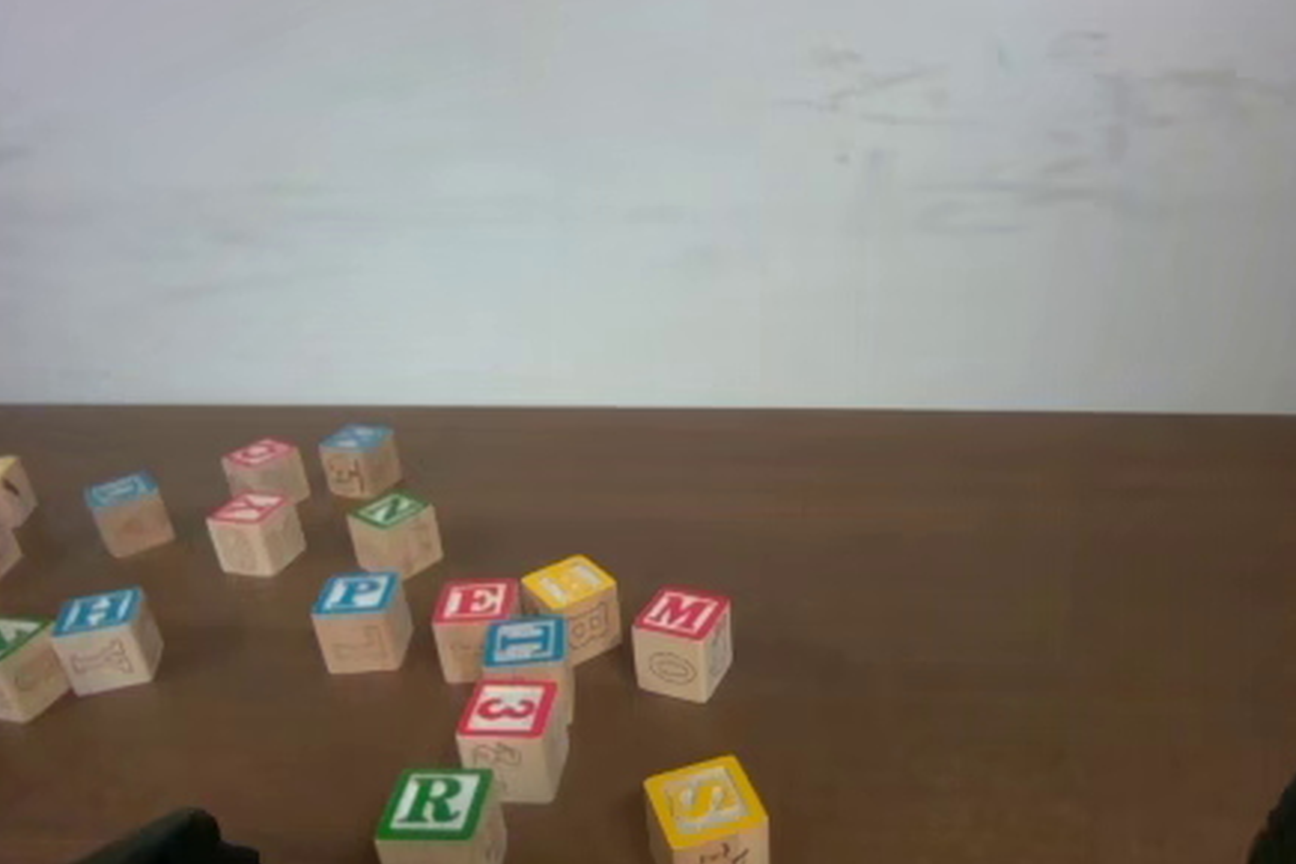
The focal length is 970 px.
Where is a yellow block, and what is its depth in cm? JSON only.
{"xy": [707, 805], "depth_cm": 29.2}
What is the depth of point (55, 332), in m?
0.677
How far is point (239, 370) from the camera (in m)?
0.673
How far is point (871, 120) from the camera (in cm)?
53.9
